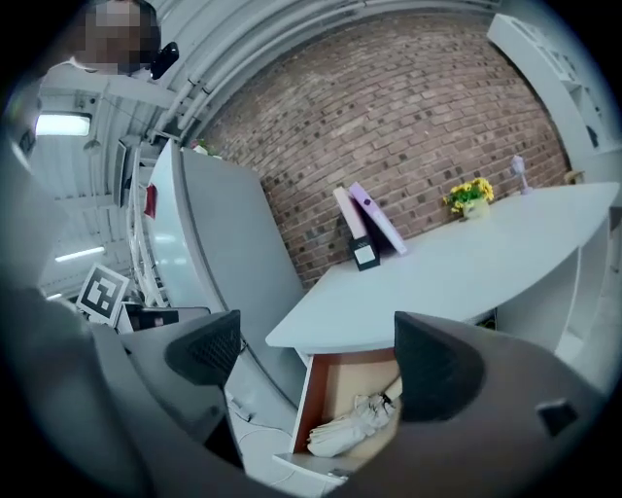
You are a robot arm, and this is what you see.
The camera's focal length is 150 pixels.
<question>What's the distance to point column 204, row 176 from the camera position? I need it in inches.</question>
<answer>20.7 in</answer>
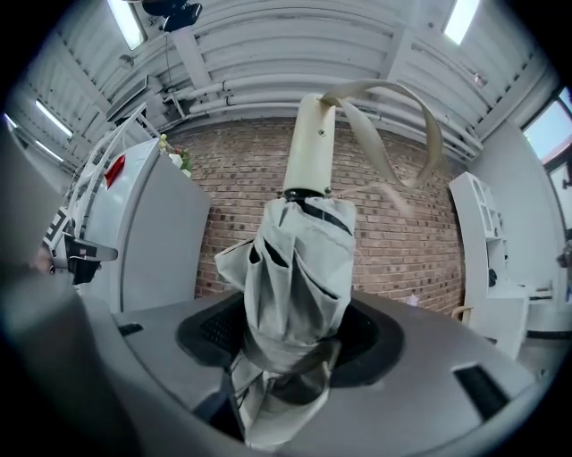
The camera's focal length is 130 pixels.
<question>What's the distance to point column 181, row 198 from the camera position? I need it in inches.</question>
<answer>24.6 in</answer>
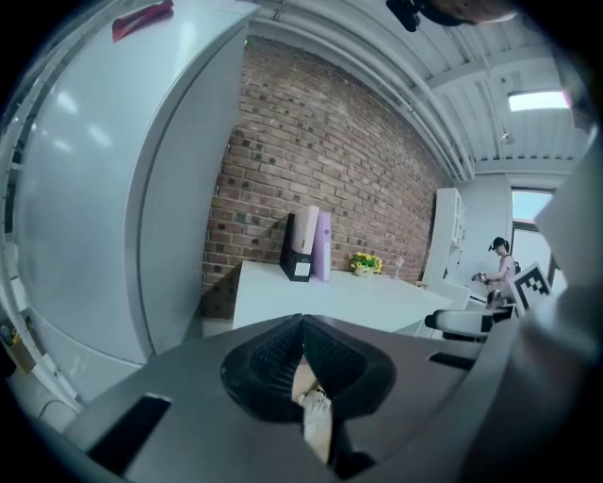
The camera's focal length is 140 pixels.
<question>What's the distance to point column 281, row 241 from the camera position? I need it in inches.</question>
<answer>33.2 in</answer>
